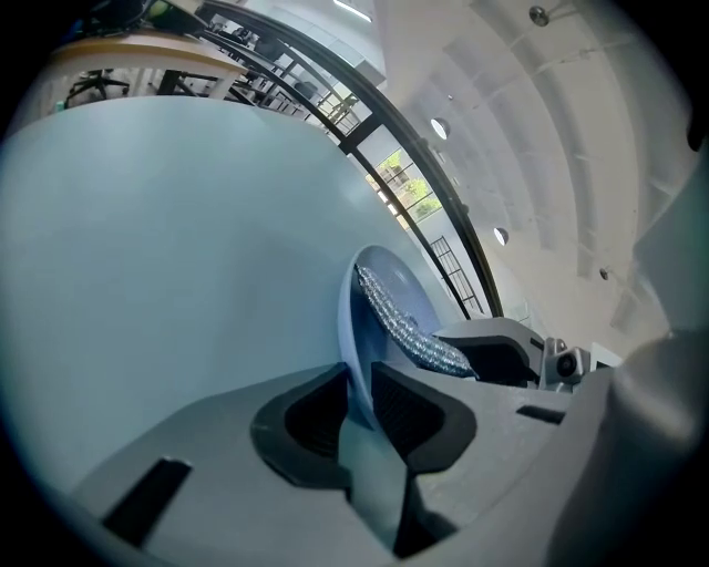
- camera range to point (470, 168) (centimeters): 445.9
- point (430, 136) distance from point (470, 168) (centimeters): 191.4
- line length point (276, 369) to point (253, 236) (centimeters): 10.2
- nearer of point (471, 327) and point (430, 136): point (471, 327)
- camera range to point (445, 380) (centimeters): 6.7
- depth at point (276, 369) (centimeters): 9.0
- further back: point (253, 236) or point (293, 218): point (293, 218)
